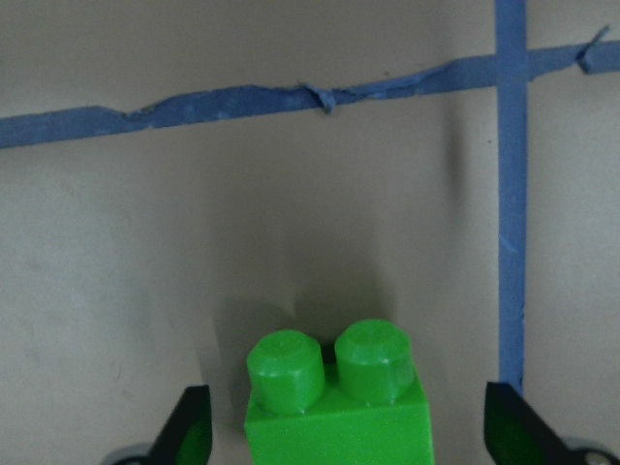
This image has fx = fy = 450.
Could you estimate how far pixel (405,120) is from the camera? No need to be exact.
152mm
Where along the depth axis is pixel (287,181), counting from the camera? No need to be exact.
159mm
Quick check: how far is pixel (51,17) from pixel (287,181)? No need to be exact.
92mm
